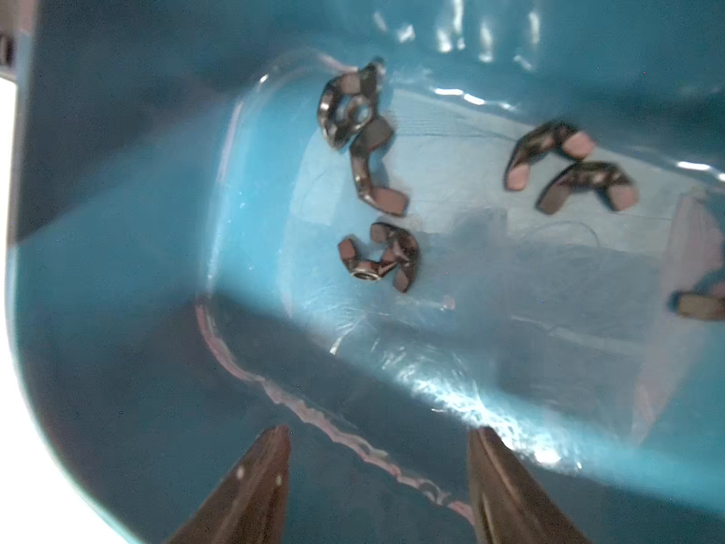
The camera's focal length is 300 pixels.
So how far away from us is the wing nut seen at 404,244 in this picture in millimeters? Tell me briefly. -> Looks like 120 mm.
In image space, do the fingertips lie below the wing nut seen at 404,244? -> Yes.
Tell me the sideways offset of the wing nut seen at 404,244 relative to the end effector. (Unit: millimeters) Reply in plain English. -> Roughly 7 mm to the right for the wing nut seen at 404,244.
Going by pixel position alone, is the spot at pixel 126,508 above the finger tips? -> No.
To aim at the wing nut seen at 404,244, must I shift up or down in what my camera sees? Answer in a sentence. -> It has to go up to point at the wing nut seen at 404,244.
